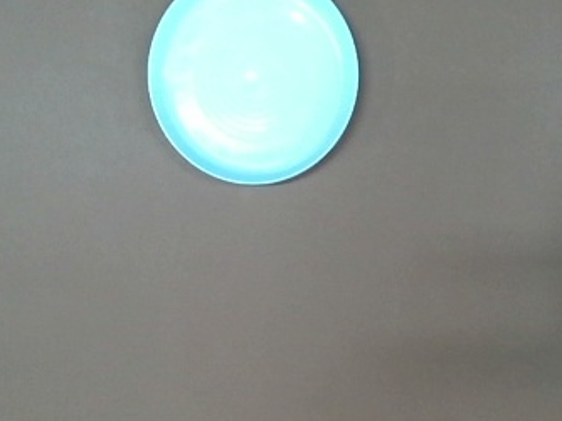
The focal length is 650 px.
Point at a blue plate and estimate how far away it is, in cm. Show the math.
Pixel: (253, 76)
Edge pixels: (147, 74), (359, 74)
Size in pixels = 359 - 147 = 212 px
Physical size ~ 18.6 cm
Depth = focal length * physical size / size in pixels = 650 * 18.6 / 212 = 57.0 cm
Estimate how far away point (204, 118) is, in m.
0.59
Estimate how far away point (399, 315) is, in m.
0.62
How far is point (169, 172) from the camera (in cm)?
60.4
